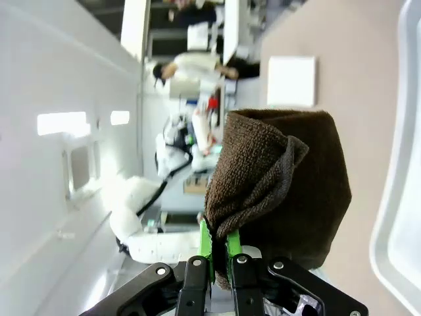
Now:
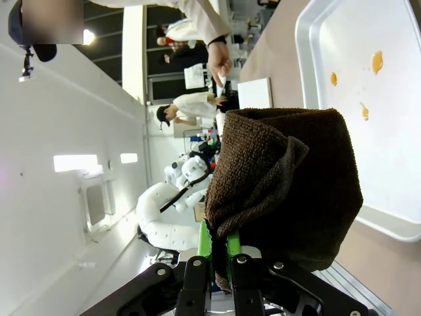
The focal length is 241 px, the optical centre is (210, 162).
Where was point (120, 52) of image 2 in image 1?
[122, 6]
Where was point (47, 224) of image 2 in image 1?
[26, 191]
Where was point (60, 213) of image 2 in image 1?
[41, 179]
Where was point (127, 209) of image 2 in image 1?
[114, 172]
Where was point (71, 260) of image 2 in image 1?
[51, 229]
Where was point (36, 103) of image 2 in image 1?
[21, 59]
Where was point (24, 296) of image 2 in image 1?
[0, 272]
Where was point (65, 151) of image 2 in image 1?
[50, 111]
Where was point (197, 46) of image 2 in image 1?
[205, 6]
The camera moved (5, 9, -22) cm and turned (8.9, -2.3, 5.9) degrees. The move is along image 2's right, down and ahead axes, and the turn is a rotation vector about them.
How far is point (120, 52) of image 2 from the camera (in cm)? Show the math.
Match in image 1: (122, 6)
Lens distortion: too large to triangulate
Estimated depth: about 570.7 cm
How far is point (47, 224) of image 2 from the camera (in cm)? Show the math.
Match in image 1: (26, 191)
Lens distortion: too large to triangulate
Estimated depth: about 193.3 cm
